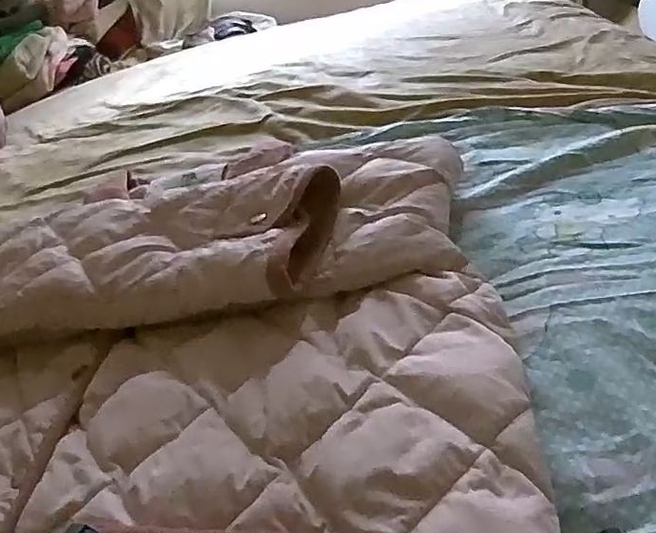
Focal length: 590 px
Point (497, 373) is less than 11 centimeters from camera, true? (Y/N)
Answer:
N
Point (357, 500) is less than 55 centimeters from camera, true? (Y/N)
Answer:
Y
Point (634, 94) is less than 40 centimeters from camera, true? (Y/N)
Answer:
N
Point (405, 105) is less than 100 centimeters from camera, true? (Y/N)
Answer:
Y
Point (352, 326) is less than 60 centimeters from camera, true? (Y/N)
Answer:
Y
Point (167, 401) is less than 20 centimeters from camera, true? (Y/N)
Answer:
N
